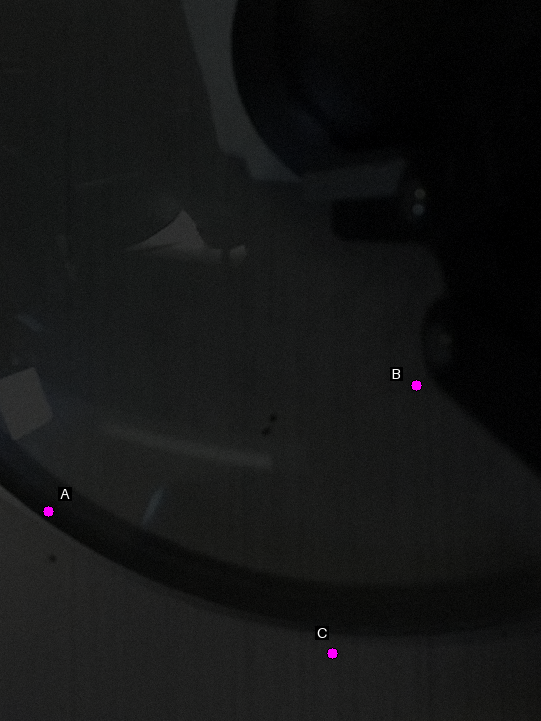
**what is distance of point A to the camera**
Approx. 22.2 centimeters.

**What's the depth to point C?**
Approx. 23.3 centimeters.

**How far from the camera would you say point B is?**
Approx. 22.3 centimeters.

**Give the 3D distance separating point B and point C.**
Approx. 6.5 centimeters.

